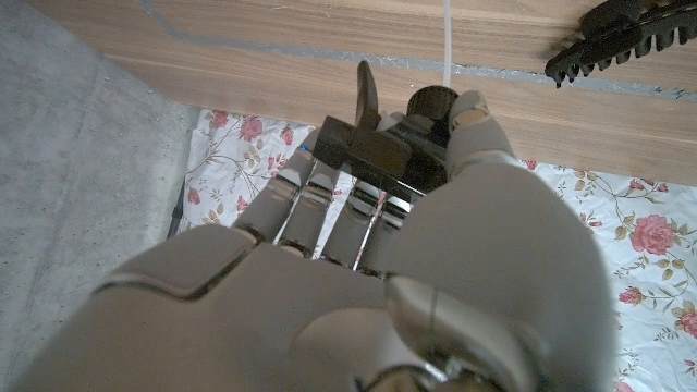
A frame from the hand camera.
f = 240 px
How far is the black pump cap at pixel (387, 147) away from point (441, 66)?
27.7 cm
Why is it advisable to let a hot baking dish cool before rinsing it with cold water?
A sudden change in temperature can cause the dish to crack or warp.
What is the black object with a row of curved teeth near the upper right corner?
It appears to be a hair claw clip.
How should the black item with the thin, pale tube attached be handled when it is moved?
It should be held firmly by its black body so that the thin tube is not bent or pulled.
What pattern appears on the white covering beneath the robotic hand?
The white covering has a floral pattern of pinkish-red flowers with stems and leaves.
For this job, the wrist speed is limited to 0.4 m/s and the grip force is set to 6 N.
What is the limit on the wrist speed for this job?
The wrist speed is limited to 0.4 m/s.
